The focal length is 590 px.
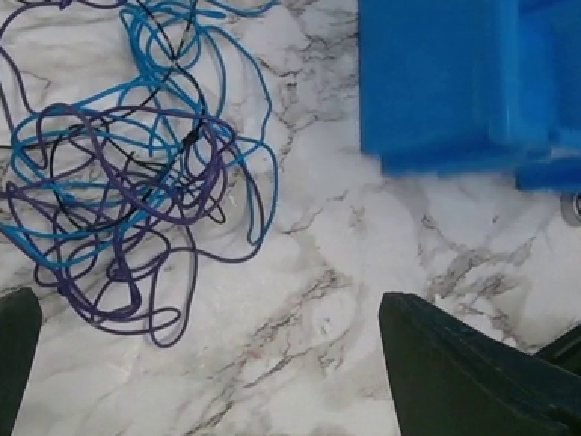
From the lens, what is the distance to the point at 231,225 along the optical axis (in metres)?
0.32

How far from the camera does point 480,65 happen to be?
290 millimetres

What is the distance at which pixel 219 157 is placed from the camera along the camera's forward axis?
30.8 cm

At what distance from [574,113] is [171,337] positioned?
1.171ft

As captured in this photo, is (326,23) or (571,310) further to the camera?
(571,310)

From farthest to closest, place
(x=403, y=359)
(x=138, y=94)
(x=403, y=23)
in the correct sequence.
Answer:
(x=403, y=23), (x=138, y=94), (x=403, y=359)

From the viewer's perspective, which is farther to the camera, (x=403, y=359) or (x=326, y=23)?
(x=326, y=23)

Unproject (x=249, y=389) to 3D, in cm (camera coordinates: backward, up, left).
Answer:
(-31.3, -9.2, 2.2)

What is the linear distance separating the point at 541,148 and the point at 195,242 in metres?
0.17

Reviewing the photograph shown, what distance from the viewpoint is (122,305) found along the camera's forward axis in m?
0.28

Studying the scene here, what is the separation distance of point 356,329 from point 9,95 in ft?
0.75

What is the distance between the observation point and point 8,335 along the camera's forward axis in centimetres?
12.1

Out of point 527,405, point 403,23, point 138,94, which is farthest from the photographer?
point 403,23

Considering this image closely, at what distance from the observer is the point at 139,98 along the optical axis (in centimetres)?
29.0

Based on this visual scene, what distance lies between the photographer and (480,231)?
431 mm

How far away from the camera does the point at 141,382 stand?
0.915 ft

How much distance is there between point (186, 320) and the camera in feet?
0.96

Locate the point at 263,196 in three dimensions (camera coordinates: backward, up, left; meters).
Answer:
(-0.328, 0.012, 0.016)

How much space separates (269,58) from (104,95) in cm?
10.1

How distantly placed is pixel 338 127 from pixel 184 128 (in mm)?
103

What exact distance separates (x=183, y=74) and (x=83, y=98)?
0.06m

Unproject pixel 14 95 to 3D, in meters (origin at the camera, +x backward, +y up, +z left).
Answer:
(-0.256, 0.055, 0.124)

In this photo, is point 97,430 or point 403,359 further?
point 97,430
